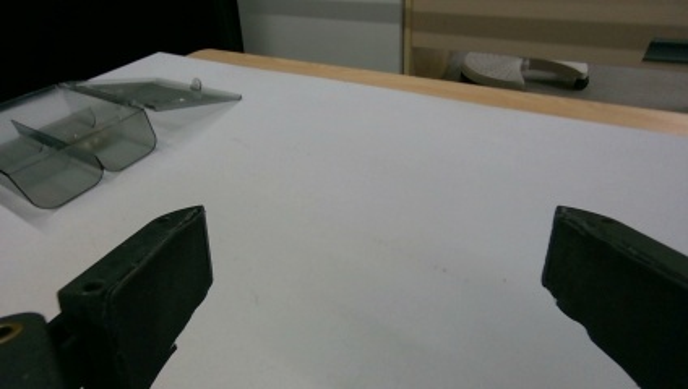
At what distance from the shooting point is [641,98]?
1.475 metres

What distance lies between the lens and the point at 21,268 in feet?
0.831

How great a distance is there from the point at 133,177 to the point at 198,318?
190 mm

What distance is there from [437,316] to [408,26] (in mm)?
1381

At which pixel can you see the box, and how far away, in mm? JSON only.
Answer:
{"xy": [73, 149], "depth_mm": 301}

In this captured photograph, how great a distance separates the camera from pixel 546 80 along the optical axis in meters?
1.706

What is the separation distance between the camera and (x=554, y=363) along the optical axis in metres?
0.174

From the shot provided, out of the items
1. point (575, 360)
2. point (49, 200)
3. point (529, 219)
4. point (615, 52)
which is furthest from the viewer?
point (615, 52)

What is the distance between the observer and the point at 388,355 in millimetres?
184

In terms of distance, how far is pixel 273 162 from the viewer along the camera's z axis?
1.092 ft

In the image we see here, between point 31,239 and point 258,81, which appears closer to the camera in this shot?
point 31,239

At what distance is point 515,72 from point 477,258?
1.680 metres

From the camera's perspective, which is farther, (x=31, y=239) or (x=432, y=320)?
(x=31, y=239)

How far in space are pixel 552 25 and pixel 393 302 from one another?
1.256m

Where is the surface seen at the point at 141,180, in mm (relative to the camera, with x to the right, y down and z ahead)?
(-188, -13, 328)

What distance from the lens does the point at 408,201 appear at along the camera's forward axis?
27.4 cm

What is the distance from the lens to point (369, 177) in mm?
303

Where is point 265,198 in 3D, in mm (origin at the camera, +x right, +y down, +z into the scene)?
(-65, 4, 292)
